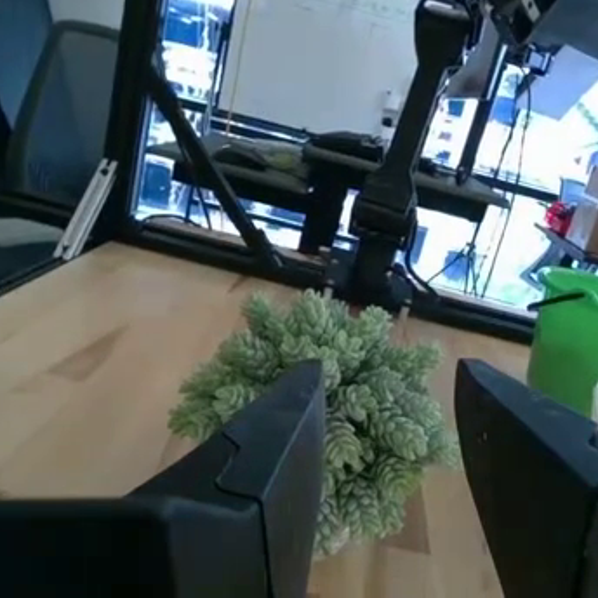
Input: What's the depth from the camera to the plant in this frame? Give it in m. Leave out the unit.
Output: 0.272
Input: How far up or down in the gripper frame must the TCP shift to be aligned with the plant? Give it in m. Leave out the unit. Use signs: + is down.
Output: 0.109
